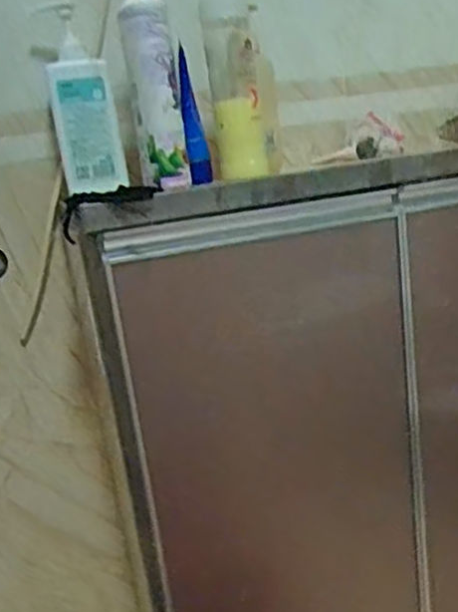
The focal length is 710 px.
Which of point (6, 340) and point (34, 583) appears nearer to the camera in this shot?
point (6, 340)

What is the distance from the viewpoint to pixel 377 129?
97.8 cm

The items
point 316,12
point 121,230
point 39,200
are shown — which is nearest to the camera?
point 121,230

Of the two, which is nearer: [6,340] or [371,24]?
[6,340]

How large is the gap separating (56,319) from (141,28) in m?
0.38

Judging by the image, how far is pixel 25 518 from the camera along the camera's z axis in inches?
40.58

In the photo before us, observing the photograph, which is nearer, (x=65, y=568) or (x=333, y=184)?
(x=333, y=184)

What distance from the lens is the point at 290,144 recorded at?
1.00 m

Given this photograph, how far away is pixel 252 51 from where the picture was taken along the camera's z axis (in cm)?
81.9

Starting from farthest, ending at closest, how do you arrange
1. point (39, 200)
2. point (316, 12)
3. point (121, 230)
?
point (316, 12), point (39, 200), point (121, 230)

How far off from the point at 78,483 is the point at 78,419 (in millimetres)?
110

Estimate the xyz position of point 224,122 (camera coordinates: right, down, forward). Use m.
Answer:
(-0.005, -0.212, 0.843)

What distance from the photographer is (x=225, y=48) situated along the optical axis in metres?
0.82

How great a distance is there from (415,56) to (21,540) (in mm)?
918

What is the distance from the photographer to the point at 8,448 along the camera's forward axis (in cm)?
97.6

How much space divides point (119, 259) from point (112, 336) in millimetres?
86

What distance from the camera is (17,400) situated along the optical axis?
37.42 inches

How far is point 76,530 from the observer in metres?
1.06

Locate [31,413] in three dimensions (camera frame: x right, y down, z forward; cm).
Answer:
(-26.9, 14.7, 96.5)

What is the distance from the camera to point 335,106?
1.02m

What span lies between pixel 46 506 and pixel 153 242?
48.0 centimetres

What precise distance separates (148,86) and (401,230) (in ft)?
1.14

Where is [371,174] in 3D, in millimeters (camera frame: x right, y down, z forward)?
(172, -156, 859)
